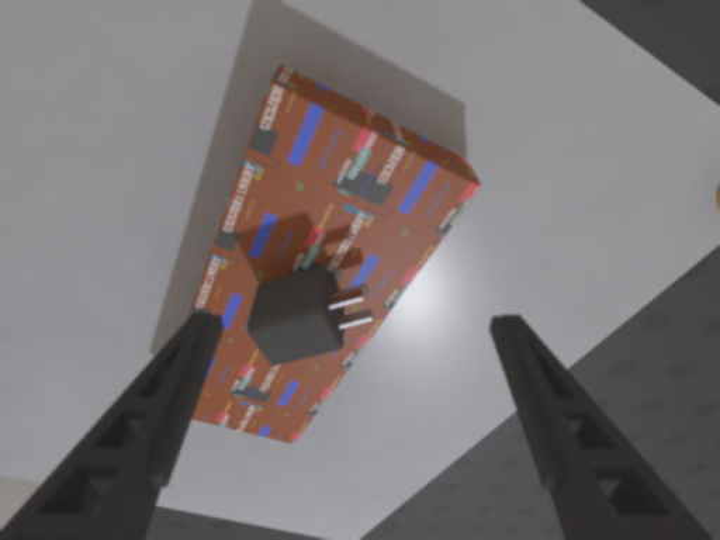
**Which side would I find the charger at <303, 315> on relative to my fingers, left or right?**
Left

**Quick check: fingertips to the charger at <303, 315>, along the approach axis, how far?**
5.9 cm

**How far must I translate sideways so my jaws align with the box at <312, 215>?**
Left by 2.0 cm

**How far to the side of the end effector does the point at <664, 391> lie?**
Right by 22.9 cm

